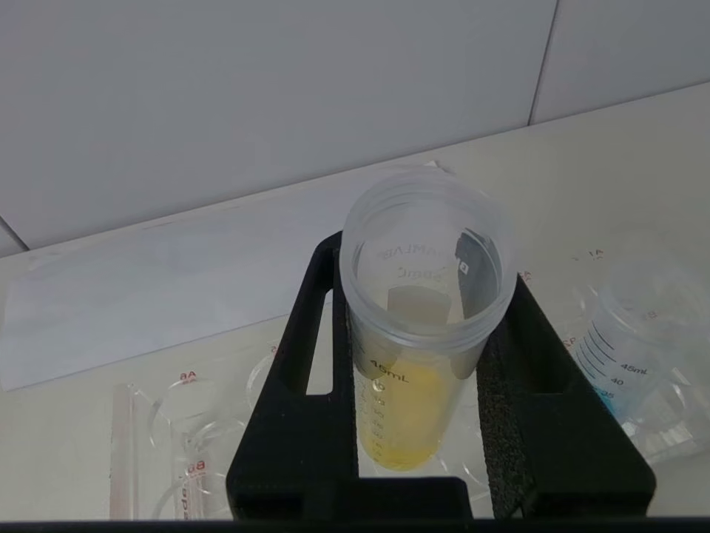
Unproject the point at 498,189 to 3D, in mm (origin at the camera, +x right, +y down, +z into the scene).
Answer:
(105, -56, 345)

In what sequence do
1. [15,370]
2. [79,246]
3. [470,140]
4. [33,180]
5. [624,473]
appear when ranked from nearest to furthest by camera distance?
[624,473] → [15,370] → [33,180] → [79,246] → [470,140]

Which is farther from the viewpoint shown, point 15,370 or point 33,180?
point 33,180

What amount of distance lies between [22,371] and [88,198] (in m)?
0.121

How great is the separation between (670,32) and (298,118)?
0.303 m

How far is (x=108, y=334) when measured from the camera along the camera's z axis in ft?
0.947

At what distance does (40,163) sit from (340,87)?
19.8cm

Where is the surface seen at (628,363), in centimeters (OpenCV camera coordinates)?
(8.2, 2.9, 13.9)

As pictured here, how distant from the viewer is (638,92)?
1.323 ft

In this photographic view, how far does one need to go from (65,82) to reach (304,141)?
5.83 inches

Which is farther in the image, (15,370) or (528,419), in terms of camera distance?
(15,370)

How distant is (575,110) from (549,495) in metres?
0.408

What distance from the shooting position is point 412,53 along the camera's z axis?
0.318 m

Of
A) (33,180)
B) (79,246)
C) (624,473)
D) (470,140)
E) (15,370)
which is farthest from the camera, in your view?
(470,140)

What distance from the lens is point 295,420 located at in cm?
7.4

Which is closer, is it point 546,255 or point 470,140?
point 546,255

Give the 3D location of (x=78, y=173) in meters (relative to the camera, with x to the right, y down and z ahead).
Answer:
(-0.181, -0.061, 0.316)

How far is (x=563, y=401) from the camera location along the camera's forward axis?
0.075m

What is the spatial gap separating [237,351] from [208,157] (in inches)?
5.54

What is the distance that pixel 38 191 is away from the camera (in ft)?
1.039

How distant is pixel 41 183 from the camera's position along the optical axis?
314 millimetres

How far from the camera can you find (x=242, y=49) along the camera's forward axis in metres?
0.286

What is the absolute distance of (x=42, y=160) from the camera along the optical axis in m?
0.302
